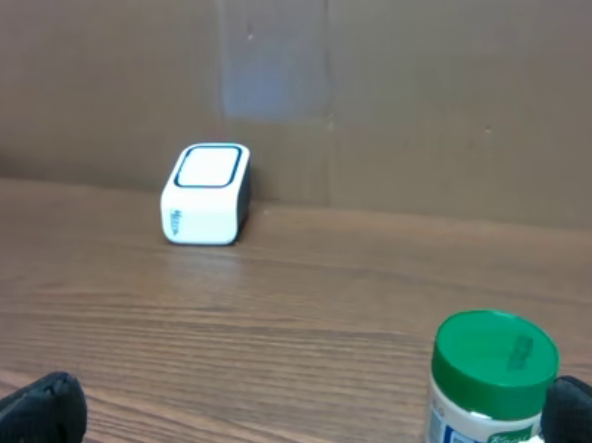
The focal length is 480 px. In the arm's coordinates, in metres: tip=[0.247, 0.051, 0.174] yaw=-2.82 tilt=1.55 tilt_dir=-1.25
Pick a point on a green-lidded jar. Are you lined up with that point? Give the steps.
Green-lidded jar: at (495, 355)
Going straight down, the gripper lands: below the image
Error right in the image ≈ 0.093 m
Error up in the image ≈ 0.130 m
Image right, in the arm's axes = (cos(yaw), sin(yaw)) = (cos(-2.82), sin(-2.82)) = (-0.949, -0.316)
Image up, in the arm's axes = (-sin(yaw), cos(yaw)) = (0.316, -0.949)
Move = error right × image right + error up × image up = 0.093 × (-0.949, -0.316) + 0.130 × (0.316, -0.949) = (-0.047, -0.153) m
Target = tip + move = (0.247, 0.051) + (-0.047, -0.153) = (0.200, -0.102) m
Distance to move = √((-0.047)² + (-0.153)²) = 0.160 m
Lined up (within 0.02 m)? 0.160 ≥ 0.02, so no
